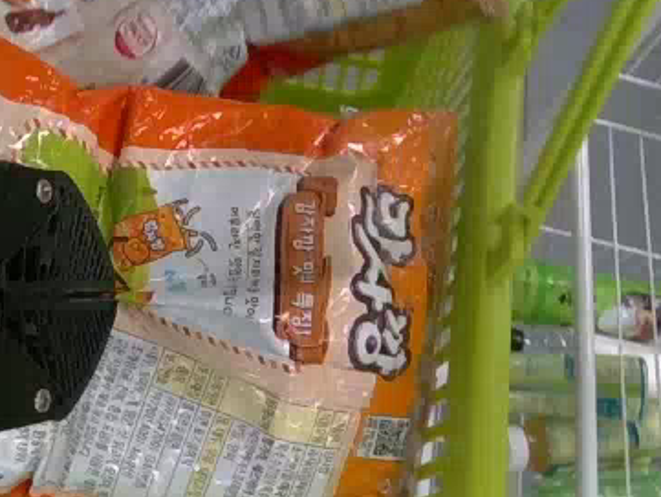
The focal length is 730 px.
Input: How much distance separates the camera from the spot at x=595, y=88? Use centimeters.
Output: The depth is 19.9 cm.
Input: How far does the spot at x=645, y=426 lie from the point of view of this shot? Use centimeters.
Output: About 64.0 cm from the camera.
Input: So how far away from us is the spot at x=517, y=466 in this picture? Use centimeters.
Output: Depth: 63.7 cm.
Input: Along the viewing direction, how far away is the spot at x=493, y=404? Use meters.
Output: That's 0.216 m.
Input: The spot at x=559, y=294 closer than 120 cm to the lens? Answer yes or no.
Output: Yes.
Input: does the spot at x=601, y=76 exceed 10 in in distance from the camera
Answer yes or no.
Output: No.
